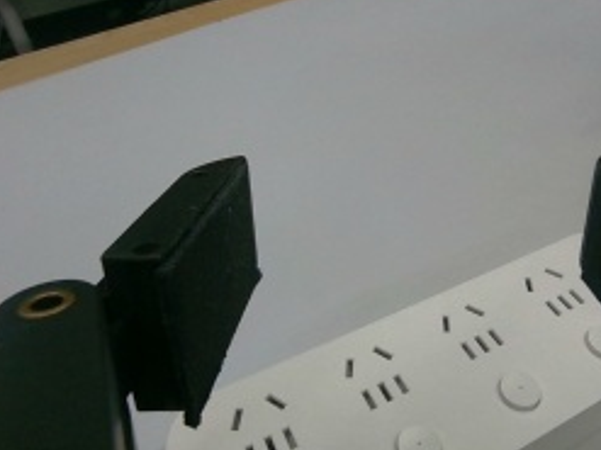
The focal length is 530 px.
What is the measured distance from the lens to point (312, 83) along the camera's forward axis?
1.338ft

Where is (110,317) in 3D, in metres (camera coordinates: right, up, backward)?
(-0.026, -0.013, -0.080)

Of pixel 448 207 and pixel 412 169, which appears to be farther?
pixel 412 169

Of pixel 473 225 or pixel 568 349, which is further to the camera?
pixel 473 225

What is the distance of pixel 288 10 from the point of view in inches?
20.54

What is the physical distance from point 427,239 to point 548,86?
201 millimetres

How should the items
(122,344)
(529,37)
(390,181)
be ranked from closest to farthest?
1. (122,344)
2. (390,181)
3. (529,37)

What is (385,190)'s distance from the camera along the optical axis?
30.8 cm

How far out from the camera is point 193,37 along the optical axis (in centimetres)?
48.7

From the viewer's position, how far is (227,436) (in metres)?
0.178

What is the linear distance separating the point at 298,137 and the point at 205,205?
270 mm

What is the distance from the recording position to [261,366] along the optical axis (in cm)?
23.0

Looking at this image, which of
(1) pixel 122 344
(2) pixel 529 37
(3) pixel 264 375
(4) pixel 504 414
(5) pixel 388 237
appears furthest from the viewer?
(2) pixel 529 37

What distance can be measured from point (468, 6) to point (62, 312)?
536mm

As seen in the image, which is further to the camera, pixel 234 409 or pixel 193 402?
pixel 234 409

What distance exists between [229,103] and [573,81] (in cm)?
26.6

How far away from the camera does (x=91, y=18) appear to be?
1.470 m

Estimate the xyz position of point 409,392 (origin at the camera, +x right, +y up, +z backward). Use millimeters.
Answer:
(38, -59, -181)

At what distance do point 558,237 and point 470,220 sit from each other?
48mm

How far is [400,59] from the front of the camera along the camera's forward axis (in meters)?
0.429

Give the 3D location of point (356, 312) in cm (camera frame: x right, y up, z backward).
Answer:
(2.7, -4.1, -24.5)

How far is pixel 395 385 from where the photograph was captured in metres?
0.184

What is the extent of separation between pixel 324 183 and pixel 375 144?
1.99 inches
